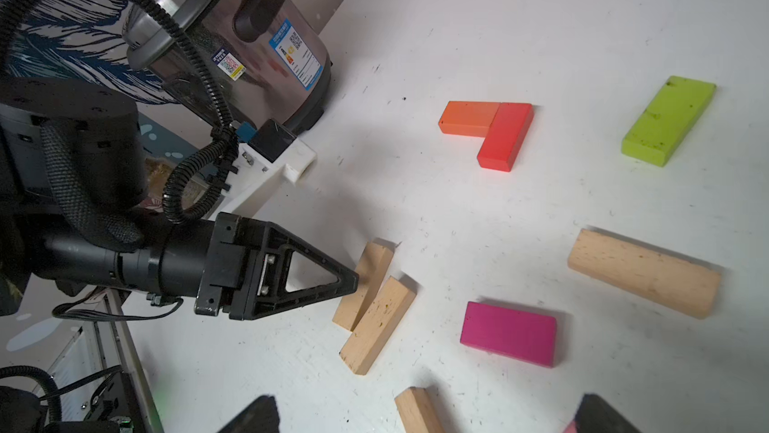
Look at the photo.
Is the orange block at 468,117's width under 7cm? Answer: yep
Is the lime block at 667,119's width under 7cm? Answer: yep
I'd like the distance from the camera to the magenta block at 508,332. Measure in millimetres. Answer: roughly 204mm
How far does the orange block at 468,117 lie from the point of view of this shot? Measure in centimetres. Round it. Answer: roughly 30cm
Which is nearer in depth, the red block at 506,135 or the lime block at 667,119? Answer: the lime block
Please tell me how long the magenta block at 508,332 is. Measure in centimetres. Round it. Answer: roughly 6cm
